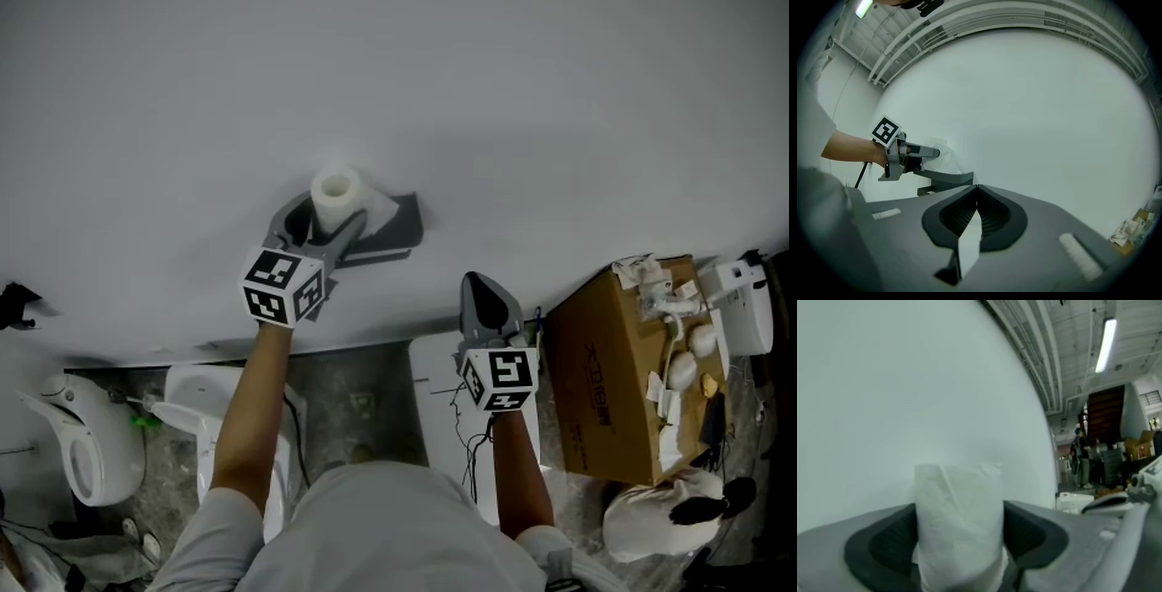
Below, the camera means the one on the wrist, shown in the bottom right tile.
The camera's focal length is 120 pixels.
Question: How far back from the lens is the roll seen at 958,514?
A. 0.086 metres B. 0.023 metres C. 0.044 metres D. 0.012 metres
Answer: A

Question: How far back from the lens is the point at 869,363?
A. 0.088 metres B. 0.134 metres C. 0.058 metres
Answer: A

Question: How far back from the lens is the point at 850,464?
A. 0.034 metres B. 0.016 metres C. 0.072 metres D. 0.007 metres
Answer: C

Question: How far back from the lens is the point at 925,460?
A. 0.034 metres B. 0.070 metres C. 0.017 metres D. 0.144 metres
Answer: D

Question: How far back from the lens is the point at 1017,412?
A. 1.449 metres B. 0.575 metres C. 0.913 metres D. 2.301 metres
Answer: B

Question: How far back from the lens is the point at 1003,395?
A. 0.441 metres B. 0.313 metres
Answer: A

